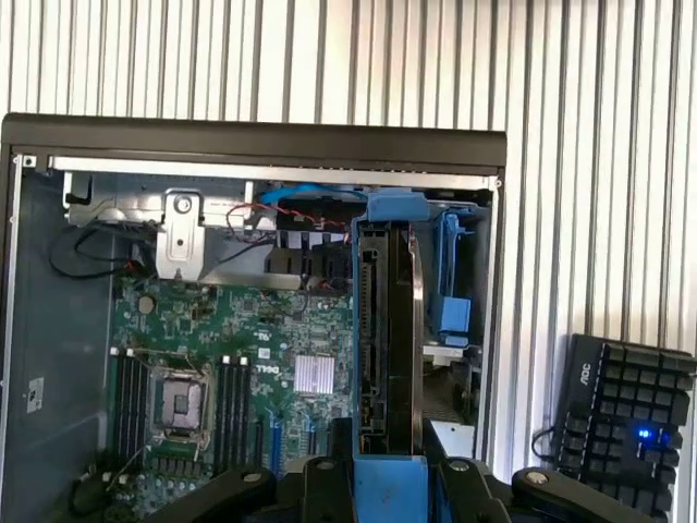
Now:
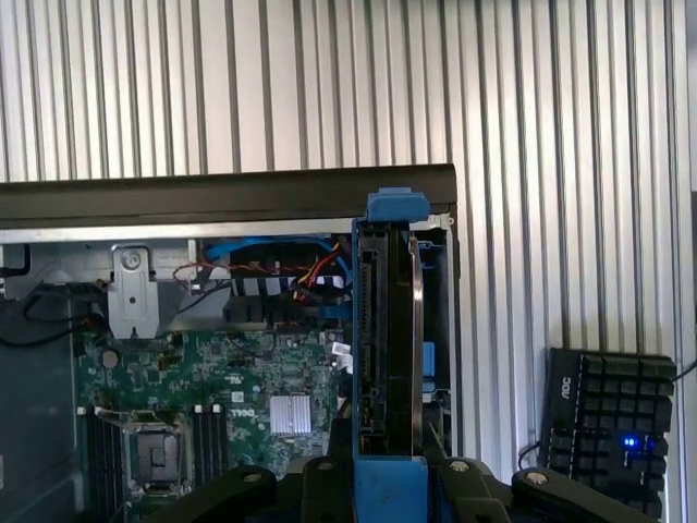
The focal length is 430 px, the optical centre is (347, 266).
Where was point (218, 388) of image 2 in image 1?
[246, 343]
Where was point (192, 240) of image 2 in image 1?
[249, 181]
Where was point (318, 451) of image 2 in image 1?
[337, 415]
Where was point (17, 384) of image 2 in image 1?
[63, 312]
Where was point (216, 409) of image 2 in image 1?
[243, 361]
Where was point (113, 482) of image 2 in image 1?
[136, 425]
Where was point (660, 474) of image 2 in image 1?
[672, 467]
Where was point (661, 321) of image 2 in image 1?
[684, 317]
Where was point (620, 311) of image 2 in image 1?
[643, 303]
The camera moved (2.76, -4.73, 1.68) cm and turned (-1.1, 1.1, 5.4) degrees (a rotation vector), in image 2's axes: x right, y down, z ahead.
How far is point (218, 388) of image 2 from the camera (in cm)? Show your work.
Match in image 1: (246, 343)
Lens distortion: small
Corrected for the turn = (246, 343) rotated by (1.1, -1.1, -5.4) degrees = (245, 344)
Disparity in y = 344 - 388 = -44 px
Pixels from centre = 344 - 266 = 78 px
Depth = (focal length * move down - pixels from centre * move ahead) / disparity = (430 * (-4.73) - 78 * 1.68) / (-44) = (-2033.9 - 131.04) / (-44) = -2164.94 / (-44) = 49.2 cm
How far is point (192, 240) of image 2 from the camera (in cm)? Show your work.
Match in image 1: (249, 181)
Lens distortion: small
Corrected for the turn = (249, 181) rotated by (1.1, -1.1, -5.4) degrees = (232, 182)
Disparity in y = 182 - 240 = -58 px
Pixels from centre = 182 - 266 = -84 px
Depth = (focal length * move down - pixels from centre * move ahead) / disparity = (430 * (-4.73) - (-84) * 1.68) / (-58) = (-2033.9 - (-141.12)) / (-58) = -1892.78 / (-58) = 32.6 cm
